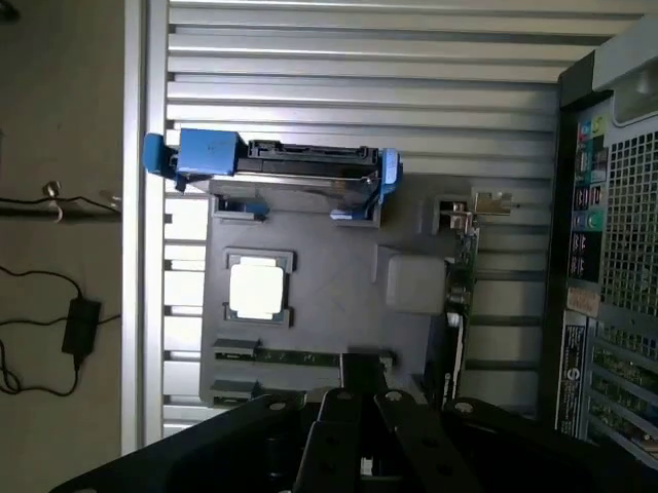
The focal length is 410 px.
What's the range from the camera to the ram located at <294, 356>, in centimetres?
33.5 cm
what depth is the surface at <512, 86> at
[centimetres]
33.6 cm
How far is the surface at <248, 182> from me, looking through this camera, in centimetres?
19.7 cm
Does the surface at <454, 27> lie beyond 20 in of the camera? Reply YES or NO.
NO
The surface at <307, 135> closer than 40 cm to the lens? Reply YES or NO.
YES
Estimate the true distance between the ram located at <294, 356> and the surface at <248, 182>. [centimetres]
18.4 cm
